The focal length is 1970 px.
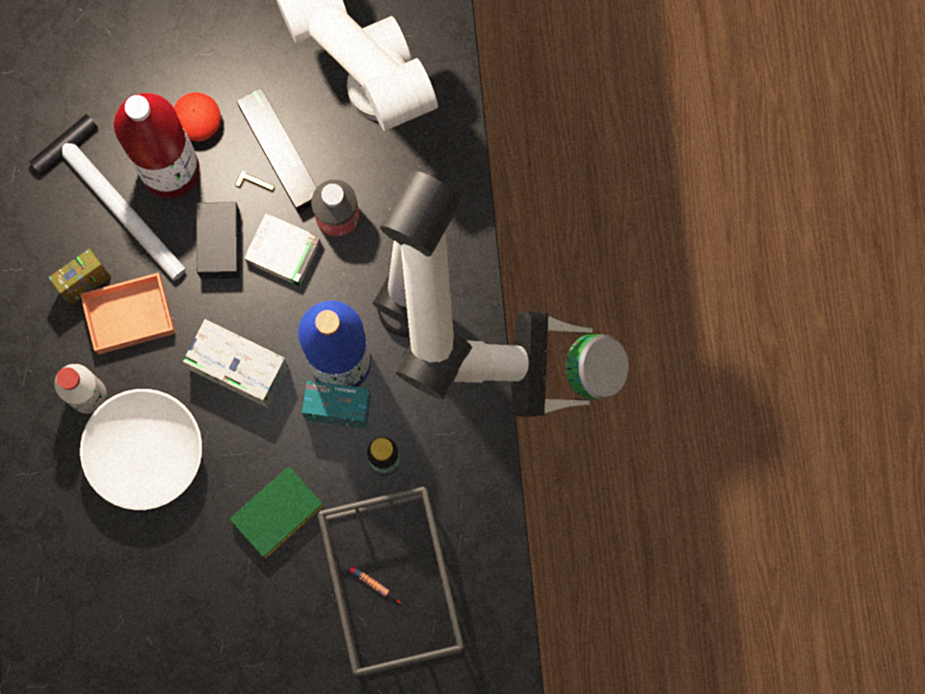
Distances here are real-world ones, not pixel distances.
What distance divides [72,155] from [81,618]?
0.67m

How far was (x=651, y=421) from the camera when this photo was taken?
367.8cm

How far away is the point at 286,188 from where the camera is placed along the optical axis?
286.6 centimetres

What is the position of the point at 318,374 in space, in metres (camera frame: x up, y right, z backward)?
(-0.038, -0.201, -2.742)

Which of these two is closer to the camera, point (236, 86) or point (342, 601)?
point (342, 601)

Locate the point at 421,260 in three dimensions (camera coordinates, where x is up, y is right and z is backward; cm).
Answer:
(10.0, -4.7, -227.1)

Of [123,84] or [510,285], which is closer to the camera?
[123,84]

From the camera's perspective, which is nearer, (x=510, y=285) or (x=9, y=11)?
(x=9, y=11)

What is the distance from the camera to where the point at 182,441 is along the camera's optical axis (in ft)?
9.28

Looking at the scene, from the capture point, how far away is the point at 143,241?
9.408 feet

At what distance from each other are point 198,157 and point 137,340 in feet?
0.96

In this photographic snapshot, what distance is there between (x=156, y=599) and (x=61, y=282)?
1.540 ft

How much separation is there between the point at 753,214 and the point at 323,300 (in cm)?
117.1

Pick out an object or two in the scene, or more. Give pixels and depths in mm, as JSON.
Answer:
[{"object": "box", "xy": [336, 404], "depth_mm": 2772}, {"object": "sponge", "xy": [277, 512], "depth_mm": 2790}]

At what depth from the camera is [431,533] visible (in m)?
2.81

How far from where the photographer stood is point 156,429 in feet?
9.31

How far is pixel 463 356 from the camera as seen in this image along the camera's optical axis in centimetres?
241.1

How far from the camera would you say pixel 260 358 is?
109.68 inches
